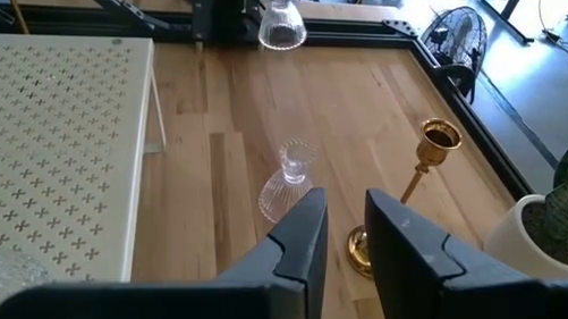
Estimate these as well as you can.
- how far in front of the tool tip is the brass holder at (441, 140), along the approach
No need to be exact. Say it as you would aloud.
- Eighteen centimetres.
